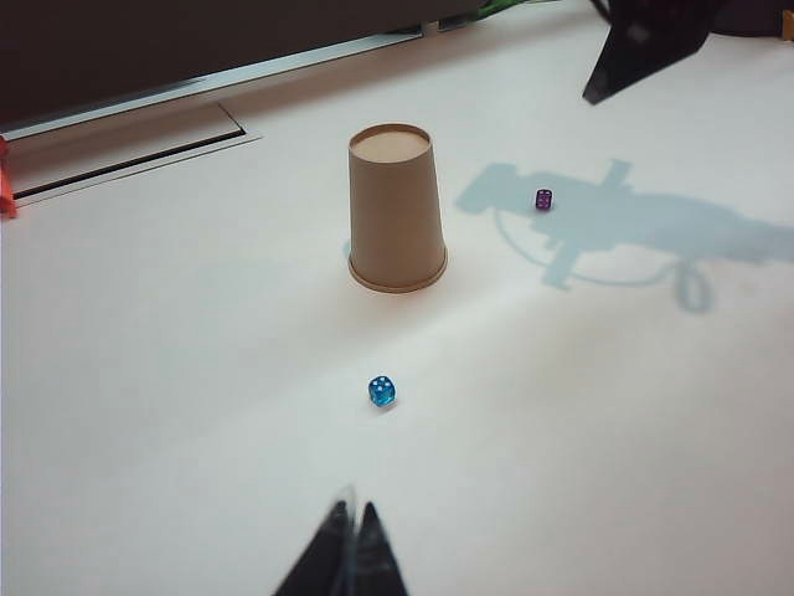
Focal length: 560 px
Distance from the claw tips to the light blue die at pixel (381, 392) is estimated at 0.22 m.
Checking the paper cup at pixel (397, 207) against the dark purple die at pixel (545, 198), the one nearer my gripper is the paper cup.
